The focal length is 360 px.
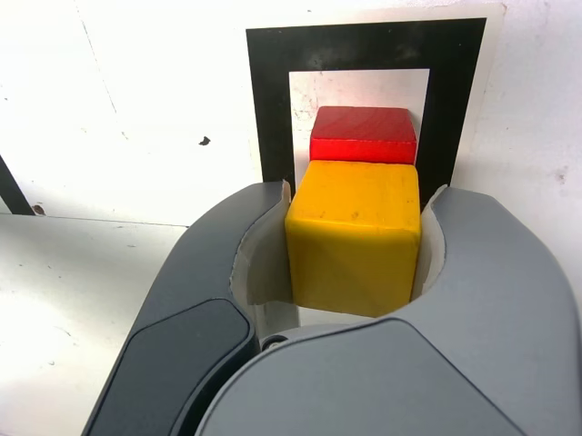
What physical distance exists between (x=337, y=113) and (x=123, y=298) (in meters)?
0.230

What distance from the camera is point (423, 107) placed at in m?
0.160

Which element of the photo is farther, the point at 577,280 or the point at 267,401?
the point at 577,280

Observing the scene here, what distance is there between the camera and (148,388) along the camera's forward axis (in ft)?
0.201

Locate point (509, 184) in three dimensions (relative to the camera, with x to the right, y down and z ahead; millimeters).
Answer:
(109, -16, 173)

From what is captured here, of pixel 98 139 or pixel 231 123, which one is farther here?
pixel 98 139

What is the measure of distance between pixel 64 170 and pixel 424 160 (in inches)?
8.33

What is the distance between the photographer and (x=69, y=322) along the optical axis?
32.1 cm

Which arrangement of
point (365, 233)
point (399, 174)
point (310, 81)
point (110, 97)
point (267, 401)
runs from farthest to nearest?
point (110, 97) → point (310, 81) → point (399, 174) → point (365, 233) → point (267, 401)

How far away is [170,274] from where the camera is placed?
3.31 inches

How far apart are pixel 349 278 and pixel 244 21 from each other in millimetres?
119

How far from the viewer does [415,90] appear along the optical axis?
15.6cm

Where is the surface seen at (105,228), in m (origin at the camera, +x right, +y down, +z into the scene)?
(-0.126, 0.007, 0.242)

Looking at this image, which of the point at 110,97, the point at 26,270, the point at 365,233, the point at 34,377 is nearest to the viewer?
the point at 365,233

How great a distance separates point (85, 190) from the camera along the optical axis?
0.226 metres

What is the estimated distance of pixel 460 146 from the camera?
0.167 m

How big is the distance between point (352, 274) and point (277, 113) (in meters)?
0.097

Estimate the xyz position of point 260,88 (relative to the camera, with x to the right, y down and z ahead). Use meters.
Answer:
(-0.013, -0.062, 0.168)

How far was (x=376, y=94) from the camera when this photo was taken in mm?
160

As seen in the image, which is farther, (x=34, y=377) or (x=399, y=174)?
(x=34, y=377)

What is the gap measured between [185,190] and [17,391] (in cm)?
42.5

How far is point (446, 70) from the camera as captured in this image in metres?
0.149

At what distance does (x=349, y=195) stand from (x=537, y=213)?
0.409ft
